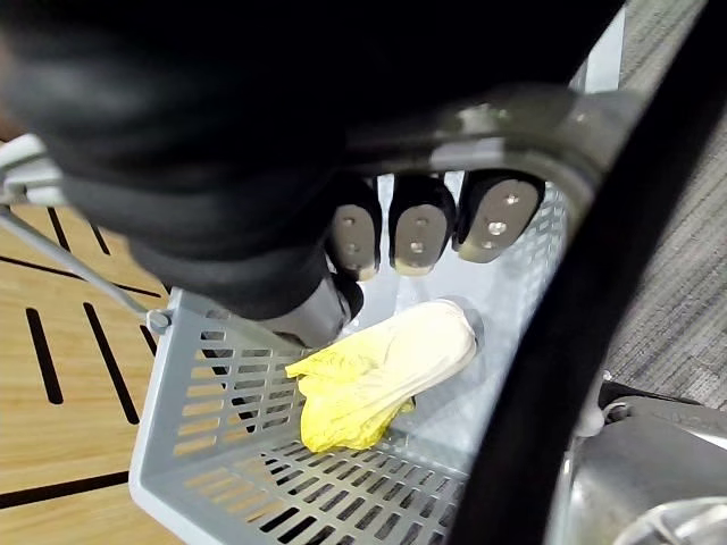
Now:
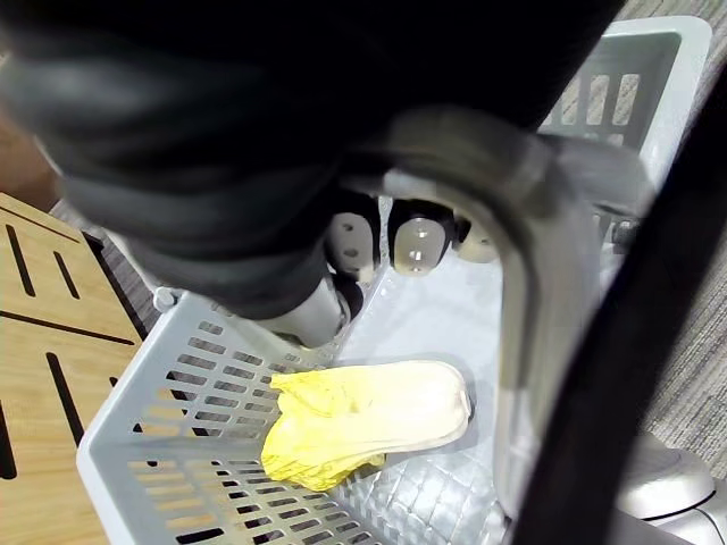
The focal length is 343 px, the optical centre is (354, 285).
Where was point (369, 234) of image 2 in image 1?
on the gripper
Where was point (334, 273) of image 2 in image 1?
on the gripper
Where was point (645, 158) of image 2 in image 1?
hidden
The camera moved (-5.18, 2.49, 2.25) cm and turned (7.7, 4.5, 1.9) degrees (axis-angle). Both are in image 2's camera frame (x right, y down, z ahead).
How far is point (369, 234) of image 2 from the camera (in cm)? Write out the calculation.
Same point in image 1: it moves with the camera, so can't triangulate
Depth ≈ 9.2 cm
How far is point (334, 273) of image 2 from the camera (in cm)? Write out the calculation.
Same point in image 1: it moves with the camera, so can't triangulate
Depth ≈ 10.6 cm
